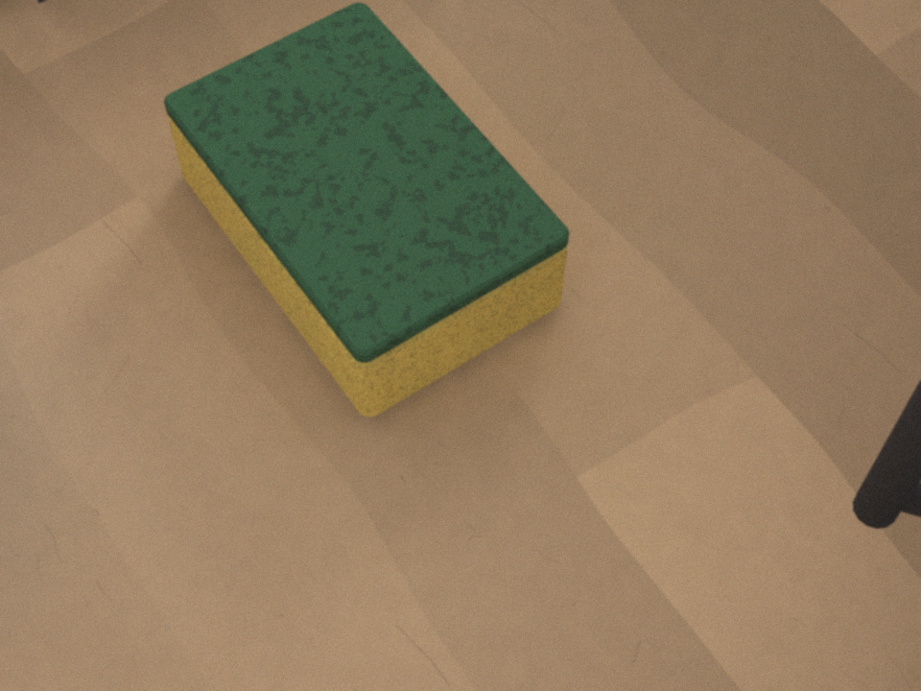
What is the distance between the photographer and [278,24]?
1.637 feet

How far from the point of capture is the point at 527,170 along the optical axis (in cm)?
46.7

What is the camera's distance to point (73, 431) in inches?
16.38

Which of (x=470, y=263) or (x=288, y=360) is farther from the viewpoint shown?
(x=288, y=360)

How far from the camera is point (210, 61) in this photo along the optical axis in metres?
0.490

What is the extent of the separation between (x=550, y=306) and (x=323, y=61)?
10.2 cm

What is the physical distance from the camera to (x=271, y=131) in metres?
0.426

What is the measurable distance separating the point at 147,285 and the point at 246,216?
0.157ft

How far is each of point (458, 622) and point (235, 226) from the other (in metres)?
0.137

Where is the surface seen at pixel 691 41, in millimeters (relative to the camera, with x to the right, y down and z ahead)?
(79, -104, 496)

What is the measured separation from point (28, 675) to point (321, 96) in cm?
18.4

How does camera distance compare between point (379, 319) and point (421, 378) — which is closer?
point (379, 319)

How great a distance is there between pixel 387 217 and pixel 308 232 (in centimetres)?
2.3

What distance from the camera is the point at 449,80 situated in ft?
1.596

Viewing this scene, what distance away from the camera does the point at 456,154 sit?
1.384ft

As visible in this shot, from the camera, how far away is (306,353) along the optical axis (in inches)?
16.94

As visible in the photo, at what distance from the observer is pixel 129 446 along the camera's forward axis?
41.4cm

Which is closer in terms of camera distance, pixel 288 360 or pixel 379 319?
pixel 379 319

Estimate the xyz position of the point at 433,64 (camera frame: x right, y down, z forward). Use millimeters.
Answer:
(-9, -95, 490)

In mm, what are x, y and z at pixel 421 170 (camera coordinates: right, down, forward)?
(-11, -51, 419)

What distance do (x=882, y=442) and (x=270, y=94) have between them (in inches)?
8.15
